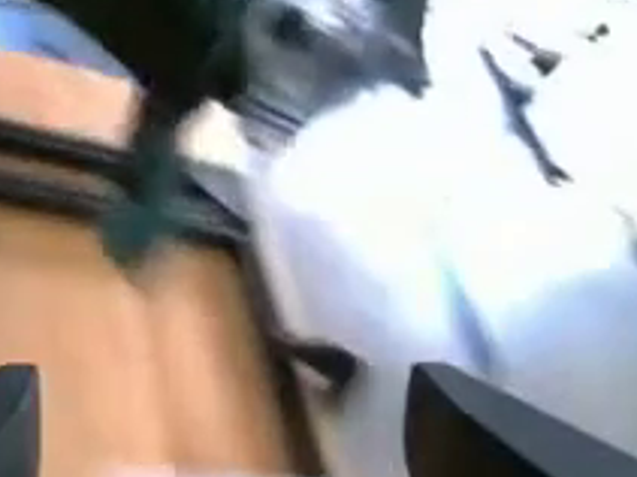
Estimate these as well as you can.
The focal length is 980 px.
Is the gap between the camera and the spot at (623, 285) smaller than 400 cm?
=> yep
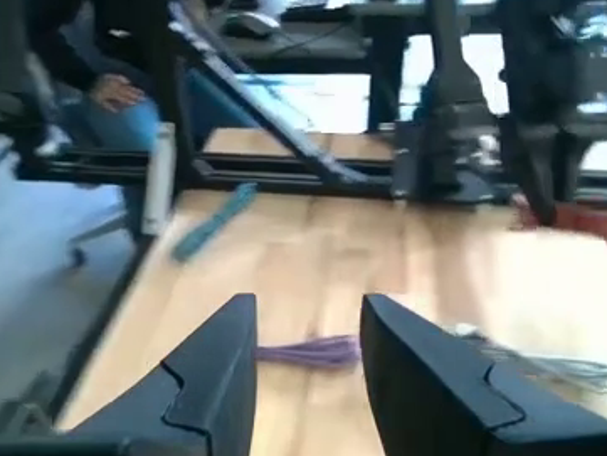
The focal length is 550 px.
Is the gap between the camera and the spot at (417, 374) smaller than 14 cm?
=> yep
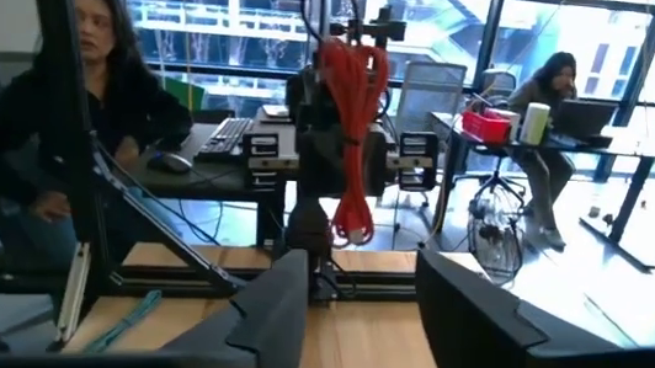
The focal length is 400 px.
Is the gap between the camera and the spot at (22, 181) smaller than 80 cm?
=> nope
